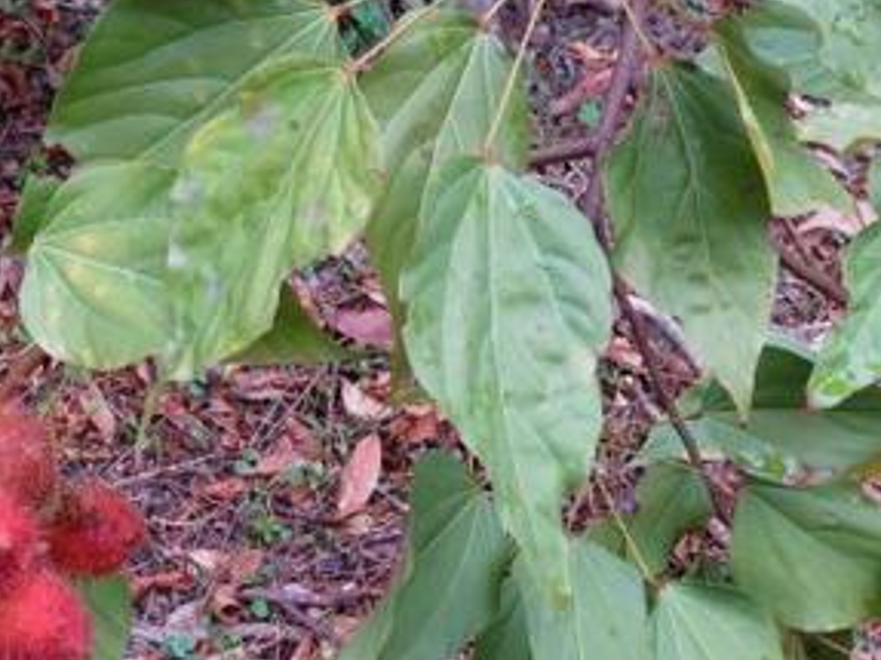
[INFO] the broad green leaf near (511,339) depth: 522mm
